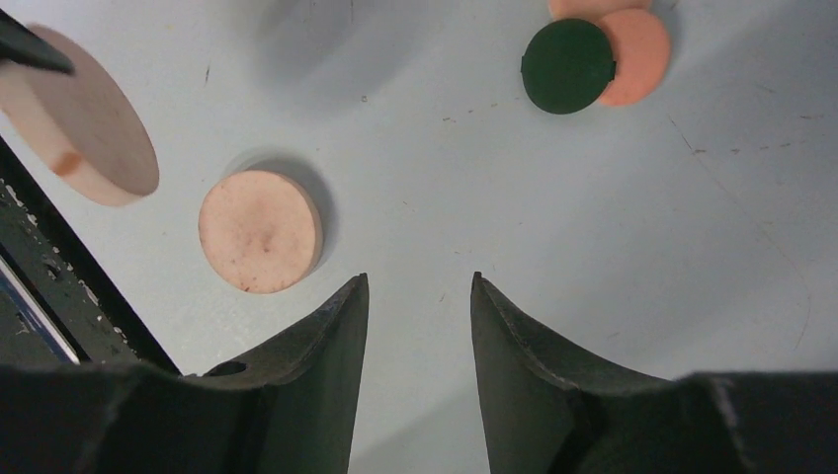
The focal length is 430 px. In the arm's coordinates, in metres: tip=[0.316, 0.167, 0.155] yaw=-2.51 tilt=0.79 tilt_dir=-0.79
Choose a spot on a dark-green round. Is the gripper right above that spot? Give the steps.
Dark-green round: pixel (567, 66)
Where the gripper would land: (450, 238)
Gap right in the picture: about 0.070 m
Gap up in the picture: about 0.105 m
Picture right, in the arm's axes = (cos(yaw), sin(yaw)) = (cos(-2.51), sin(-2.51)) = (-0.807, -0.590)
Picture up, in the arm's axes = (-sin(yaw), cos(yaw)) = (0.590, -0.807)
Move = gap right * picture right + gap up * picture up = 0.070 * (-0.807, -0.590) + 0.105 * (0.590, -0.807) = (0.005, -0.126) m
Goal = tip + move = (0.316, 0.167) + (0.005, -0.126) = (0.321, 0.041) m
Length of the move = sqrt(0.005^2 + (-0.126)^2) = 0.126 m
Lined up (within 0.02 m)? 0.126 >= 0.02, so no
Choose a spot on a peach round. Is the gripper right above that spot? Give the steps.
Peach round: pixel (636, 54)
Where the gripper would land: (450, 238)
Gap right in the picture: about 0.108 m
Gap up in the picture: about 0.110 m
Picture right, in the arm's axes = (cos(yaw), sin(yaw)) = (cos(-2.51), sin(-2.51)) = (-0.807, -0.590)
Picture up, in the arm's axes = (-sin(yaw), cos(yaw)) = (0.590, -0.807)
Move = gap right * picture right + gap up * picture up = 0.108 * (-0.807, -0.590) + 0.110 * (0.590, -0.807) = (-0.022, -0.152) m
Goal = tip + move = (0.316, 0.167) + (-0.022, -0.152) = (0.294, 0.015) m
Length of the move = sqrt((-0.022)^2 + (-0.152)^2) = 0.154 m
Lined up (within 0.02 m)? 0.154 >= 0.02, so no
